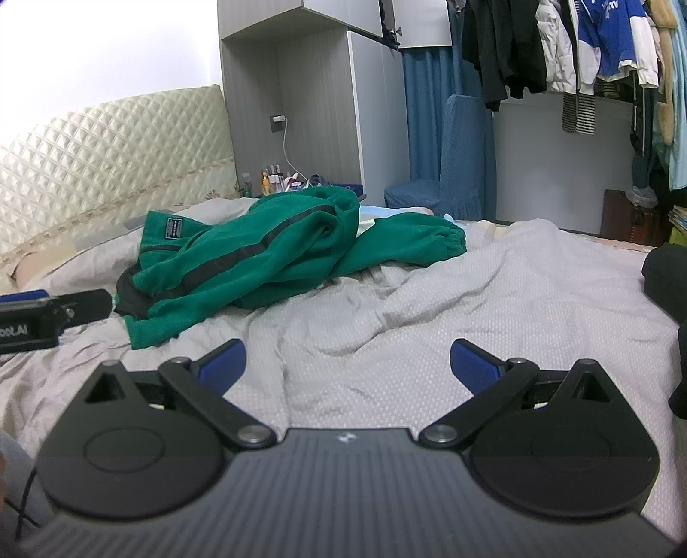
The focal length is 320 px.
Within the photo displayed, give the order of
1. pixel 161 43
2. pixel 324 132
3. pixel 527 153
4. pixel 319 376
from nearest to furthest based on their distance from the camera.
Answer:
pixel 319 376
pixel 161 43
pixel 324 132
pixel 527 153

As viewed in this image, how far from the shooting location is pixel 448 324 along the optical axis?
0.435 metres

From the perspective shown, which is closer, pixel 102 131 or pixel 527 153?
pixel 102 131

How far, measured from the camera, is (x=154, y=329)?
1.416 ft

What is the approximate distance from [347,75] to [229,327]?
1.416 m

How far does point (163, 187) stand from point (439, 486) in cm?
129.6

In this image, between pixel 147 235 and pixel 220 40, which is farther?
pixel 220 40

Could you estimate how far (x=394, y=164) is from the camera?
196.4 centimetres

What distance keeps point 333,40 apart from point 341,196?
122.7 cm

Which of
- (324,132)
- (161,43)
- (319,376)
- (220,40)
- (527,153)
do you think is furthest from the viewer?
(527,153)

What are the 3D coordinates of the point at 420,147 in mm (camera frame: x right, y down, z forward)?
(543, -900, 2201)

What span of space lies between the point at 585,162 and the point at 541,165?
1.203 feet

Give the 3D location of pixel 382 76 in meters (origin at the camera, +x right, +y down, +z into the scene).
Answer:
(0.216, -1.156, 1.655)

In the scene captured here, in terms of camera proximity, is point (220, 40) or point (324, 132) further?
point (324, 132)

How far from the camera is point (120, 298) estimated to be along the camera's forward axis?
19.61 inches

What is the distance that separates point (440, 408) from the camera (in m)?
0.304

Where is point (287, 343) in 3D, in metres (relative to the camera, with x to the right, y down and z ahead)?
(-0.084, 0.105, 0.440)

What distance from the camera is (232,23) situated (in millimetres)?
1079

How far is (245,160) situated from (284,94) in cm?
47.3

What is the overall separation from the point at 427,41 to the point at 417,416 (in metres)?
2.341

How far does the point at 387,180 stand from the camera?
1.889 metres

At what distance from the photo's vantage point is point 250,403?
326 mm

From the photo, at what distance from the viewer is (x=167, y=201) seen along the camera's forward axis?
1086mm
